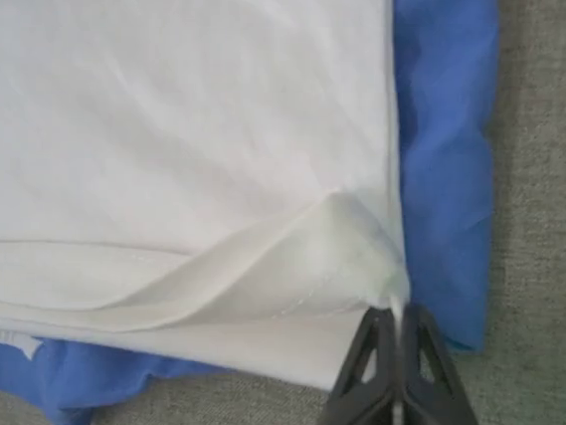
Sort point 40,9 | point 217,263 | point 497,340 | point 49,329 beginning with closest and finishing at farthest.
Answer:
point 497,340, point 217,263, point 49,329, point 40,9

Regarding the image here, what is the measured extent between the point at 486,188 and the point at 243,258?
59mm

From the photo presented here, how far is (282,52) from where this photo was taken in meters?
0.133

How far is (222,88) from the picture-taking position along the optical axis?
0.469ft

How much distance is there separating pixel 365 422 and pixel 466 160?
2.29 inches

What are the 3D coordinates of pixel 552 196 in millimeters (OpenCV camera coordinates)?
(59, -4, 100)

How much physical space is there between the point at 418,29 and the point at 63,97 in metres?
0.123

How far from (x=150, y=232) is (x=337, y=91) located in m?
0.067

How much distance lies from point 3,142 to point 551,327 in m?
0.189

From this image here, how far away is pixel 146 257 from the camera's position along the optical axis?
14.6 centimetres

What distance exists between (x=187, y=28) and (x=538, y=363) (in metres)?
0.131

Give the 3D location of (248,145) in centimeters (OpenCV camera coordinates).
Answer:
(-0.8, -1.7, 13.4)

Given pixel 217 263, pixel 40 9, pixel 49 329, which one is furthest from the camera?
pixel 40 9

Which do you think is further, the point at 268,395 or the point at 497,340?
the point at 268,395

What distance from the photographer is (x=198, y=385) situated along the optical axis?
0.492ft

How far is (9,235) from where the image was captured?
0.612ft

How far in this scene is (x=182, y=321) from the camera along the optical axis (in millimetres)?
128

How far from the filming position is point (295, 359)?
4.45 inches

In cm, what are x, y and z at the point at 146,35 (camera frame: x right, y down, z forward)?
(-3.9, -5.3, 16.5)

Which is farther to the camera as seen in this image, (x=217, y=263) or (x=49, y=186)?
(x=49, y=186)

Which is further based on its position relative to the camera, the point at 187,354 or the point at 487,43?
the point at 187,354

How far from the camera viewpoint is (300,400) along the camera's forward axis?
12.9cm

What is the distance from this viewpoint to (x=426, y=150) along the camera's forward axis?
0.339 ft
